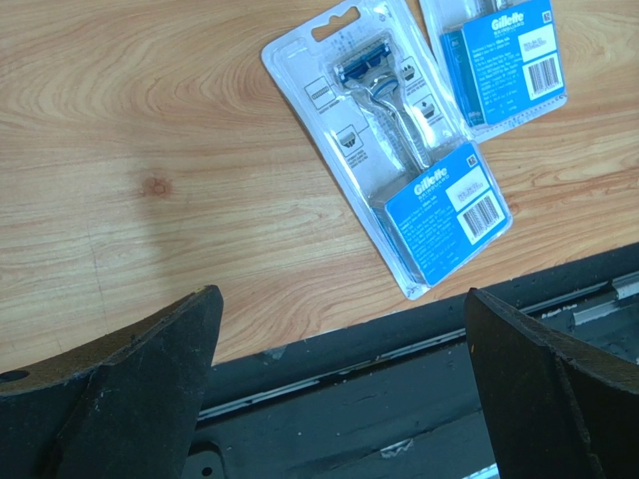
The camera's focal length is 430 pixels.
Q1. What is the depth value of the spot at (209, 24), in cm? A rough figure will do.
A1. I'd estimate 25 centimetres.

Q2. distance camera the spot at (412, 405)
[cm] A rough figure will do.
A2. I'd estimate 32 centimetres.

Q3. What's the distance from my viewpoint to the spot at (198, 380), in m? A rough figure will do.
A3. I'd say 0.13 metres.

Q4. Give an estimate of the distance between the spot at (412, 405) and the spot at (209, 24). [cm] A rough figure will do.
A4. Roughly 29 centimetres.

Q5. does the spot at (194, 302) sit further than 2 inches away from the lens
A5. yes

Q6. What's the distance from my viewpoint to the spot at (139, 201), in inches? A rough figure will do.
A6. It's about 10 inches away.

